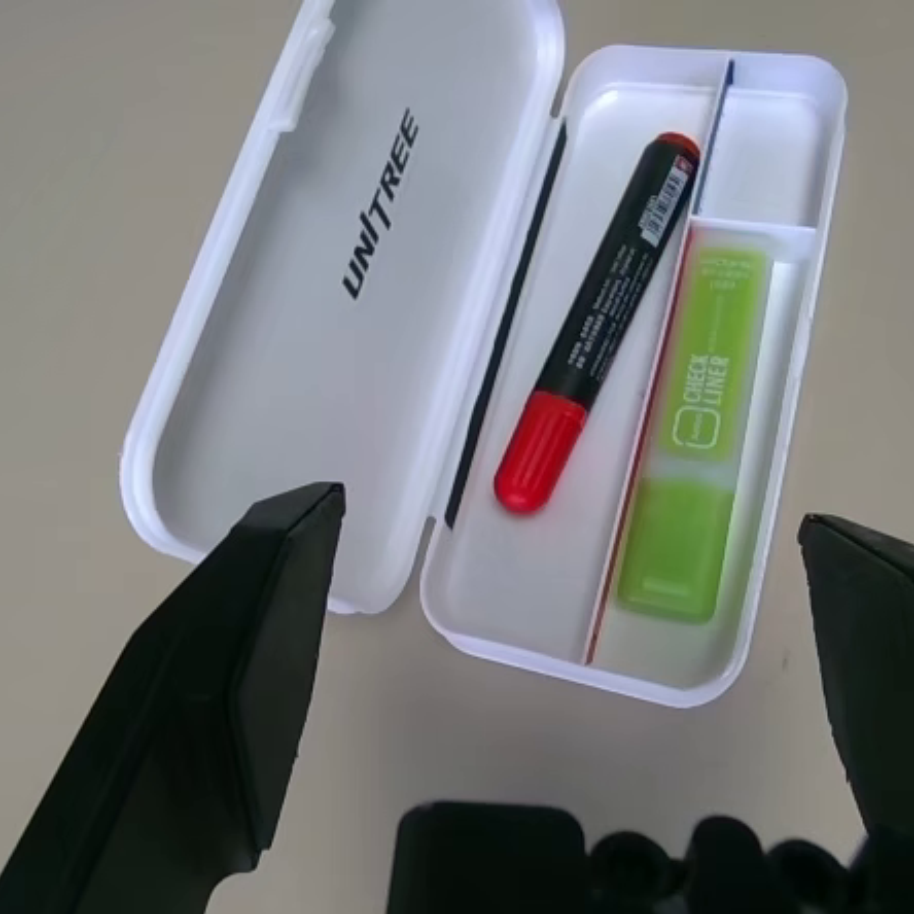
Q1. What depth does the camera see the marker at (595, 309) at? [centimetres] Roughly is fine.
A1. Approx. 23 centimetres

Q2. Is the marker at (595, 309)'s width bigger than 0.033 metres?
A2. No

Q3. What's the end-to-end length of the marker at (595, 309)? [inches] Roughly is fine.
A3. Approx. 5 inches

